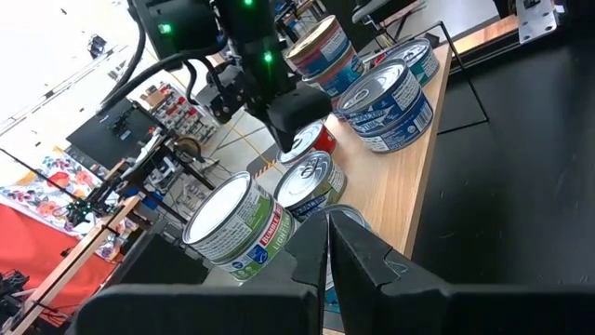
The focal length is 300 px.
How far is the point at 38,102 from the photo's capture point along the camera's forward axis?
10.961 ft

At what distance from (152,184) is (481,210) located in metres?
3.088

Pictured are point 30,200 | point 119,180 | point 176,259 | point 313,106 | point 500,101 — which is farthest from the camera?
point 30,200

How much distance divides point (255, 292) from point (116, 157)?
3.144 metres

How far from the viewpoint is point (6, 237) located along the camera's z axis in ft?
10.818

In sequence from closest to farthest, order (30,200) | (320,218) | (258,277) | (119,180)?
(258,277) → (320,218) → (119,180) → (30,200)

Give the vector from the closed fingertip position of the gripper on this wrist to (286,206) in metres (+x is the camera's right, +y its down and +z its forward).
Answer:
(-0.025, 0.020, 0.218)

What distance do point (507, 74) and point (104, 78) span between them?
4.518 metres

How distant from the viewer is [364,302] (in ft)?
0.211

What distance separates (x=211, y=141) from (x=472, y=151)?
4.257 meters

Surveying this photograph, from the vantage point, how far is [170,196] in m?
3.201

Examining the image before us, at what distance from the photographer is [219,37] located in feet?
0.997

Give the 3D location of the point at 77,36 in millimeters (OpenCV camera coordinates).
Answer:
(-2615, -1570, 3498)

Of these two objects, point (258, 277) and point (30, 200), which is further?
point (30, 200)

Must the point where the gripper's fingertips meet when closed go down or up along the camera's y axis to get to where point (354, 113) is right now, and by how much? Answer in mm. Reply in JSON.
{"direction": "up", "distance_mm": 77}

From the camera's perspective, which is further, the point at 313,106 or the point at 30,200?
the point at 30,200

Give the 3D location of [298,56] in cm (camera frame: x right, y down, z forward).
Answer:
(-0.2, -15.2, 40.1)

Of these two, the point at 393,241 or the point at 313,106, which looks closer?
the point at 393,241

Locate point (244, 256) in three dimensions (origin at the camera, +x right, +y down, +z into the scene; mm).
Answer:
(-48, 74, 261)

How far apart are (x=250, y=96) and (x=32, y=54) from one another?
13.897 ft

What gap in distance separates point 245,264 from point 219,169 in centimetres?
385.4

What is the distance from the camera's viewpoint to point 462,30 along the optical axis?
2.399 m

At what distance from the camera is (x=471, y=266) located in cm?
34.2

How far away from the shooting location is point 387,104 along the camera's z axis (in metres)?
0.294

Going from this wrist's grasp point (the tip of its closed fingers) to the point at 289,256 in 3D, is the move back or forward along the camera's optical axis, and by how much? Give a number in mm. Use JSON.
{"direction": "back", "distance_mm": 40}

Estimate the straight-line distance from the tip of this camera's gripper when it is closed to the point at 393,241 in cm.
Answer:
16.1

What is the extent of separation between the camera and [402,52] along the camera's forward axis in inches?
16.29
